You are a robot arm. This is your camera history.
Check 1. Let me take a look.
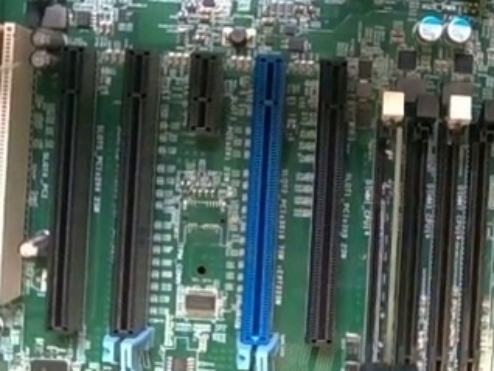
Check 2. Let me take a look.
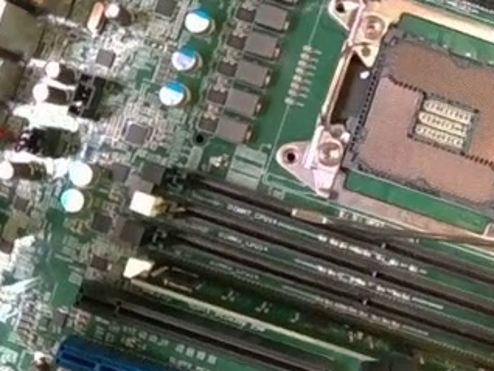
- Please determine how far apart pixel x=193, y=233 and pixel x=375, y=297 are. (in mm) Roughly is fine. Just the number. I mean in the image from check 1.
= 63
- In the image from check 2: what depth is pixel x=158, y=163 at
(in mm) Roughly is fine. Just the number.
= 205
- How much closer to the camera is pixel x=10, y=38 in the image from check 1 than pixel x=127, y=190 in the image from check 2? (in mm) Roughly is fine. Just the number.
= 30
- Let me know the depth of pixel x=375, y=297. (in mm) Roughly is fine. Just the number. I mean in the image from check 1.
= 199
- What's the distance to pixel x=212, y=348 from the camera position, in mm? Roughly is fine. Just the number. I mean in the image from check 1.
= 207
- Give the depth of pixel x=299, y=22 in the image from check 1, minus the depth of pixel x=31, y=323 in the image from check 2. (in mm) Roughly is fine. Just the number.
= -33
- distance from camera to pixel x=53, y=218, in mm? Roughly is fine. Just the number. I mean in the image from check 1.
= 202
